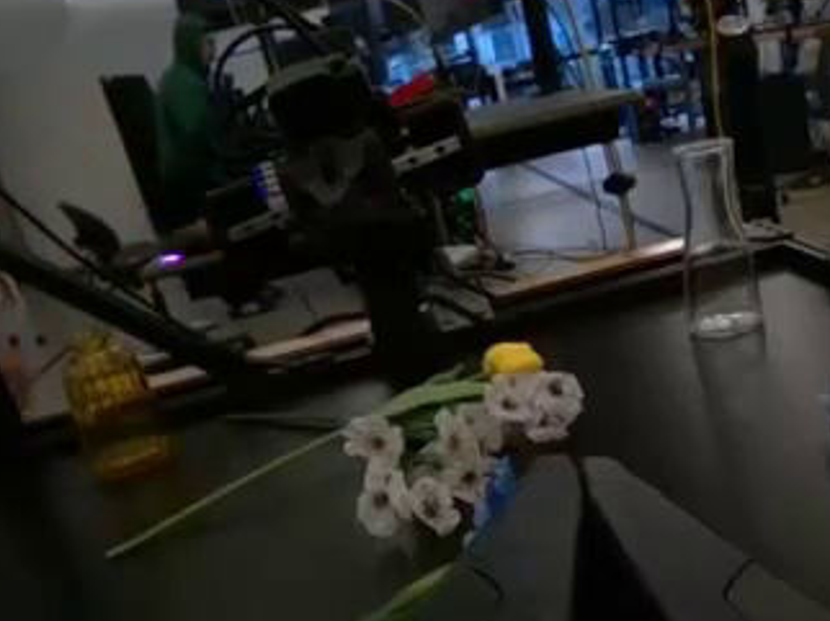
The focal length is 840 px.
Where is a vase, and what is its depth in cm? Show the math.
Position in the image: (720, 277)
Edges: (700, 143), (728, 335)
Size in pixels = √((728 - 700)² + (335 - 143)²) = 194 px
Actual size ≈ 14.7 cm
Distance = focal length · actual size / size in pixels = 840 · 14.7 / 194 = 63.6 cm
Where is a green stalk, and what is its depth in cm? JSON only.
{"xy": [119, 550], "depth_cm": 52.7}
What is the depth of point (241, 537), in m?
0.510
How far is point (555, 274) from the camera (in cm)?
86.6
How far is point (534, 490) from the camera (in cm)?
9.2
